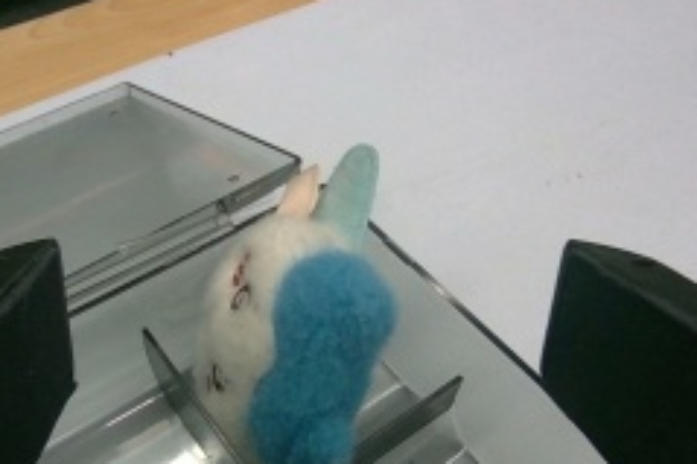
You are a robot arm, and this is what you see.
1. What's the grasp width for the small felt toy at pixel (298, 325)? Report lengths in m. A rough figure will do. Reply in plain English.
It's about 0.05 meters across.
2. Need the small felt toy at pixel (298, 325)'s length. Report lengths in m. A rough figure will do. Reply in plain English.
Probably 0.08 meters.
